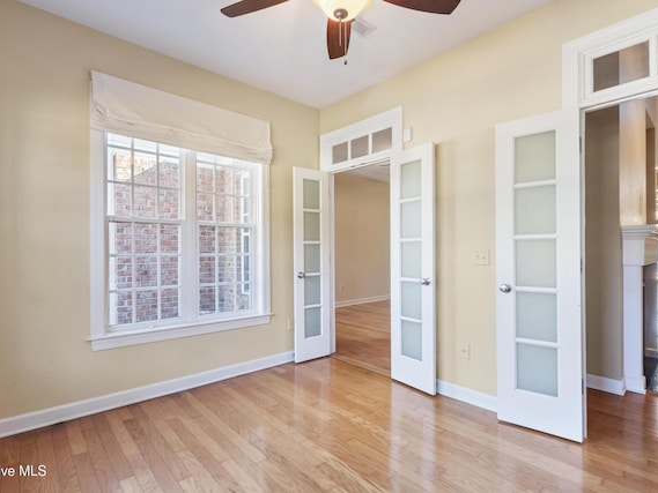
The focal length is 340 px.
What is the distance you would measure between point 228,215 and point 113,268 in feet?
3.79

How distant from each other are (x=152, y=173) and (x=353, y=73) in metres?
2.12

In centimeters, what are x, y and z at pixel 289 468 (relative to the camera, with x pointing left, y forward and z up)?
(23, 194, -128)

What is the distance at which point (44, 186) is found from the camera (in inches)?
91.8

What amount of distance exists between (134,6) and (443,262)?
3066 mm

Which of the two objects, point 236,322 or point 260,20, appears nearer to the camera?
point 260,20

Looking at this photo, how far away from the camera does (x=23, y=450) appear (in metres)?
2.03

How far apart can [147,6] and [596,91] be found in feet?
10.1

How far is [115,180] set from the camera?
8.90 feet

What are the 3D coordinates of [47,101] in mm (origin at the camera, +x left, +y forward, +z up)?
(2049, 2351, 1060)

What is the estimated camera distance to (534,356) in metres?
2.44

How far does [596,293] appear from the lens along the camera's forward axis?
3.25 m

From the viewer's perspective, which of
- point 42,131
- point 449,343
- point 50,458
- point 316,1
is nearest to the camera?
point 316,1

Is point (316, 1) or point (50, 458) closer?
point (316, 1)

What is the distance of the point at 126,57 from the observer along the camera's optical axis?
2.71 metres

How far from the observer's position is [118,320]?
2750mm

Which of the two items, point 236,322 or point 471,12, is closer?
point 471,12

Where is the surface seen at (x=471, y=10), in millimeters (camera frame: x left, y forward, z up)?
(-1010, 2471, 1687)

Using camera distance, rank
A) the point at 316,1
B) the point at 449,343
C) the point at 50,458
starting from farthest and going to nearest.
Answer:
the point at 449,343 > the point at 50,458 > the point at 316,1

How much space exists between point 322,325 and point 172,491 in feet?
7.80

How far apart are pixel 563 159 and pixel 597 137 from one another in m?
1.31

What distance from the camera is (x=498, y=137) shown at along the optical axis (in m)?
2.55

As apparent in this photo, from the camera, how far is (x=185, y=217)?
3.07 metres
